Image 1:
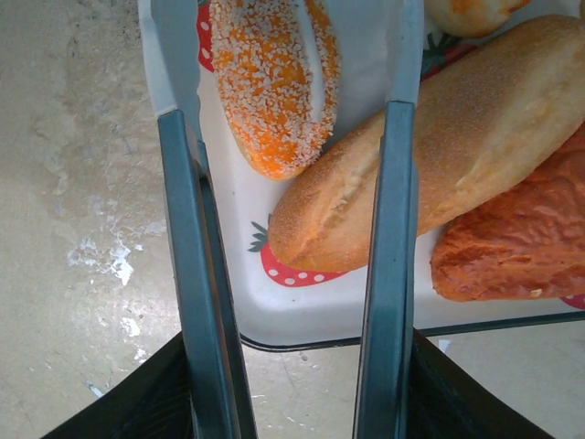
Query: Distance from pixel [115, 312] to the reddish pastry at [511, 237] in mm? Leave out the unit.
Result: 245
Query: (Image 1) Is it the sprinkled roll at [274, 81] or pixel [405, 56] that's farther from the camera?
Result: sprinkled roll at [274, 81]
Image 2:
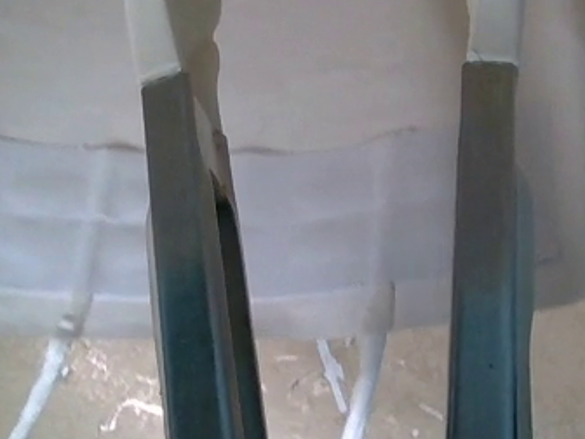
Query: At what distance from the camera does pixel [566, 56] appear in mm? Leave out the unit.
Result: 215
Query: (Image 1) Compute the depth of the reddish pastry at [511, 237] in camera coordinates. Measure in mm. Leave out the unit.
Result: 186
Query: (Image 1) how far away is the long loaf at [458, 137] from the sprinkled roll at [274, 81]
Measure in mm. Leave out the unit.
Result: 87
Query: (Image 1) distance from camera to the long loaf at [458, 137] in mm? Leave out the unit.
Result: 164
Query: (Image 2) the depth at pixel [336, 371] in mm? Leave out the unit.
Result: 266
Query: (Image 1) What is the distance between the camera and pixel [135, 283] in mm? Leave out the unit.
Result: 234
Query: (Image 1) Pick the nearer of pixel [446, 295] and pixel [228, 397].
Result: pixel [228, 397]
